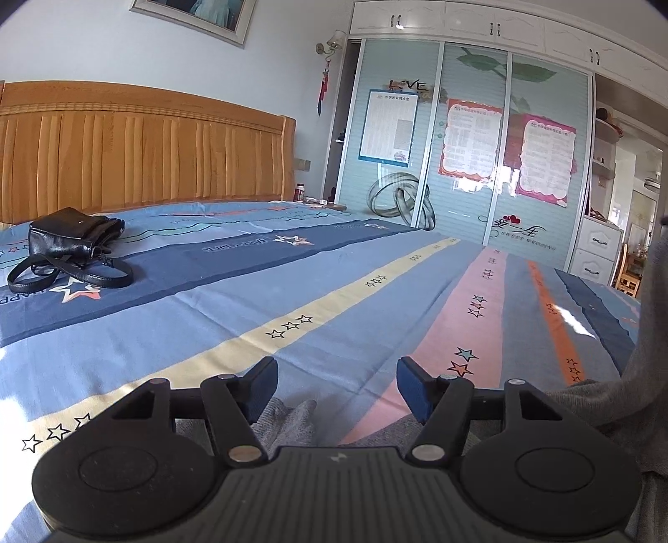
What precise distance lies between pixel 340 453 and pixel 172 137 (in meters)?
1.41

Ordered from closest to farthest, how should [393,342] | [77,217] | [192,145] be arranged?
[393,342], [77,217], [192,145]

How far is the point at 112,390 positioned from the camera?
0.24m

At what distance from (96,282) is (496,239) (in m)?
2.43

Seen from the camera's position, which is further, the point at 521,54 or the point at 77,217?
the point at 521,54

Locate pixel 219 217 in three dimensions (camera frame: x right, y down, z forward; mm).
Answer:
(-433, -263, 1072)

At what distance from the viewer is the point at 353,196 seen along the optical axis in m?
2.60

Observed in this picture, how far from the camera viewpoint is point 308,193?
2514mm

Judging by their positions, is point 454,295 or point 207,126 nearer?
point 454,295

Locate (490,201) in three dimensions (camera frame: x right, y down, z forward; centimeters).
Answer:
(117.3, -66.7, 212.7)

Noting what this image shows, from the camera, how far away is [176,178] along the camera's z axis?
1.15 metres

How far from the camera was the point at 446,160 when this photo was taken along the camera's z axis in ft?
7.21

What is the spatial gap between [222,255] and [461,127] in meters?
2.20

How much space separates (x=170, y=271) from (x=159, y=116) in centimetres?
91.4

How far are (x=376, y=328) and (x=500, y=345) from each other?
0.21 m

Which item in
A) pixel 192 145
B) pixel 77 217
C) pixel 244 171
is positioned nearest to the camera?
pixel 77 217

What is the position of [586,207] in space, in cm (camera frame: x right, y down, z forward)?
(190.3, -62.2, 176.6)

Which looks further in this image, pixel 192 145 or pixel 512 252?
pixel 512 252

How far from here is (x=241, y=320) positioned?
42.3 cm

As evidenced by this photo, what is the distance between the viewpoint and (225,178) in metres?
1.40

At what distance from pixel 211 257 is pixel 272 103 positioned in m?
1.56

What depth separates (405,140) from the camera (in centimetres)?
228.5

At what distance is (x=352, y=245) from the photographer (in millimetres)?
956
